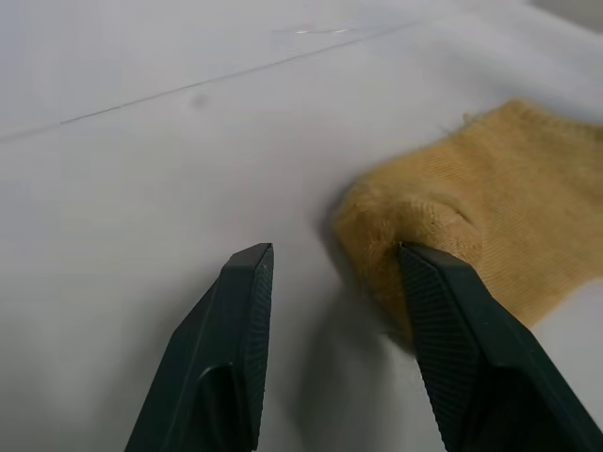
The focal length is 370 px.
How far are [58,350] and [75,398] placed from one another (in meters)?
0.013

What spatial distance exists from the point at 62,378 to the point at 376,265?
0.084 metres

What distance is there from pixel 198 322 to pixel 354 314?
4.8cm

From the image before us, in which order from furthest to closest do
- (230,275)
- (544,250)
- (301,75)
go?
(301,75)
(544,250)
(230,275)

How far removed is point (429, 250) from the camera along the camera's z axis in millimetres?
96

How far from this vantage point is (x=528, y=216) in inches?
5.58

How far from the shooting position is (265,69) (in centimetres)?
18.8

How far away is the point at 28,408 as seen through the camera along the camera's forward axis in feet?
0.262

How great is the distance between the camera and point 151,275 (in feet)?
0.339

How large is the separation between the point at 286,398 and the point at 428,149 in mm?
121

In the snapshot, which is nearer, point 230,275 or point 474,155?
point 230,275

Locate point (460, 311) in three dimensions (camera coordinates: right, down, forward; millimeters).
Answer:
(29, 15, 66)

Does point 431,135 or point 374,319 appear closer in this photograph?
point 374,319

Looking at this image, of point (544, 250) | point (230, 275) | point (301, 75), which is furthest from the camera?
point (301, 75)

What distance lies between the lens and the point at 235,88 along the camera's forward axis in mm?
173

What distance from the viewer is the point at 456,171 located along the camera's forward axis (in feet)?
0.505

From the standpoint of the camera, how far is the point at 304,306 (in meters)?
0.102

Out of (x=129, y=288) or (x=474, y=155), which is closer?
(x=129, y=288)

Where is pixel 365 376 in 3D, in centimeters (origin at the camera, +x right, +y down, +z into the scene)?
(1.6, 3.8, 9.3)

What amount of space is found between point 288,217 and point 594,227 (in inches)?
5.02

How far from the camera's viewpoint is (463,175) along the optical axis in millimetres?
153

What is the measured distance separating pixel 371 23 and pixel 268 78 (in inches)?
4.43

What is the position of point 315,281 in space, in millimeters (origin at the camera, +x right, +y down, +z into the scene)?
(4, 15, 107)
